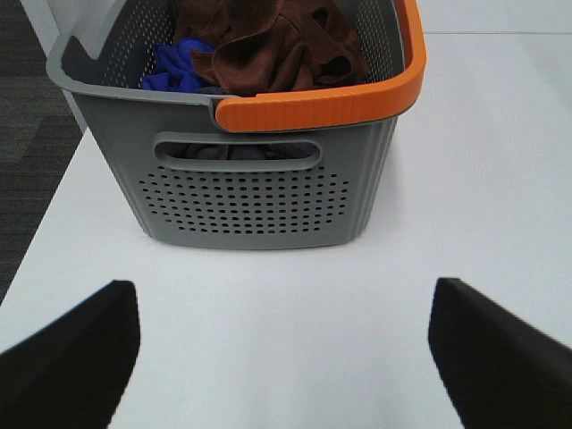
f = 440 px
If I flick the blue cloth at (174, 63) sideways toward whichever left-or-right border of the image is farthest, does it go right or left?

right

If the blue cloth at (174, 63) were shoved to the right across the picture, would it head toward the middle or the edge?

the middle

